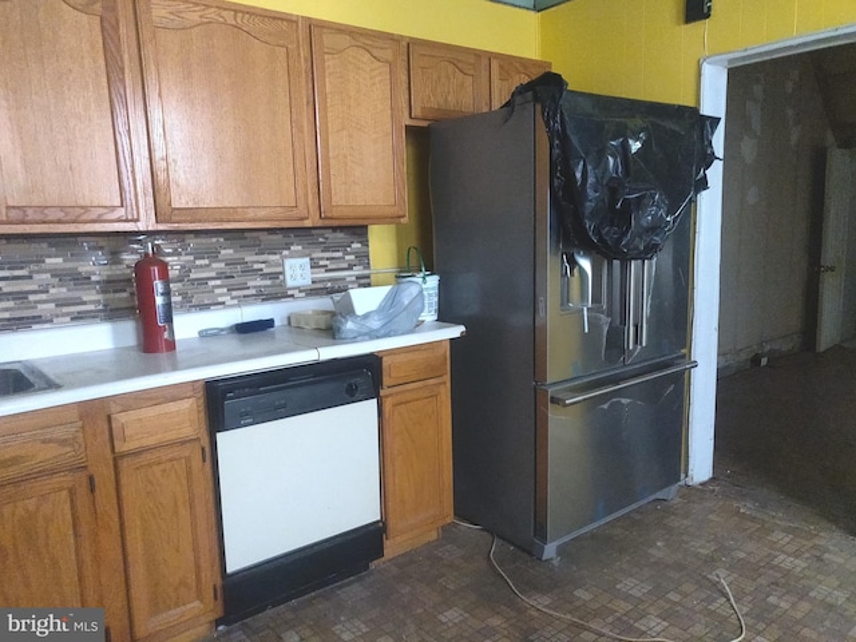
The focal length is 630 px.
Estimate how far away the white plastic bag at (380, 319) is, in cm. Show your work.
Endpoints: (332, 326), (424, 303)
True size ≈ 33.8 cm
Size in pixels = √((424 − 332)² + (326 − 303)²) = 95 px
Distance from the camera = focal length × true size / size in pixels = 630 × 33.8 / 95 = 224.1 cm
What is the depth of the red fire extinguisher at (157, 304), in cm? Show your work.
Endpoints: (148, 240), (159, 353)
True size ≈ 36.9 cm
Size in pixels = √((159 − 148)² + (353 − 240)²) = 114 px
Distance from the camera = focal length × true size / size in pixels = 630 × 36.9 / 114 = 203.9 cm
